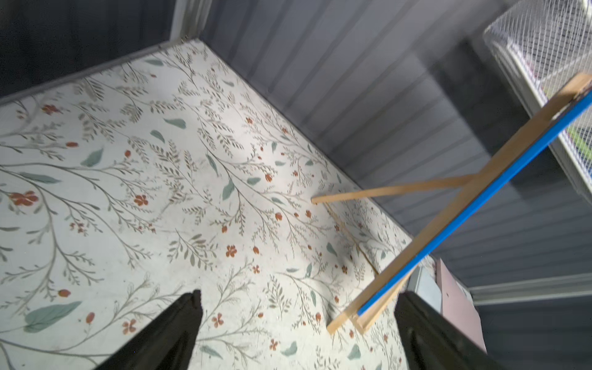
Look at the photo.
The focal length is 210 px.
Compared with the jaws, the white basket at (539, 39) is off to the right.
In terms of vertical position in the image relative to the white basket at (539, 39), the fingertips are further down.
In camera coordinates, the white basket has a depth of 27 centimeters.
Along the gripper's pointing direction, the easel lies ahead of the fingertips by 10 centimeters.
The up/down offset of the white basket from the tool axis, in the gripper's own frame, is 12 centimeters up.
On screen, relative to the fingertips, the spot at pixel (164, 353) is lower.
